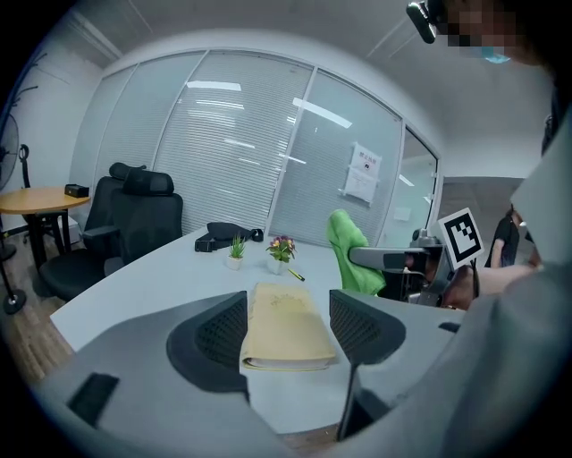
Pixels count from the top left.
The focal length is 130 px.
**Question:** What's the distance to the spot at <206, 241> from the camera position? Use mm. Just the number.
**Answer:** 507

**Question:** How far is the spot at <327, 335> located from the spot at <398, 270>? Use mm. Just the number.
**Answer:** 199

**Question:** What distance separates the spot at <283, 130> from the camera? Use mm. Just the number.
**Answer:** 895

**Question:** How far is the spot at <327, 335> from where the picture was taken? Use mm. Just the number.
**Answer:** 227

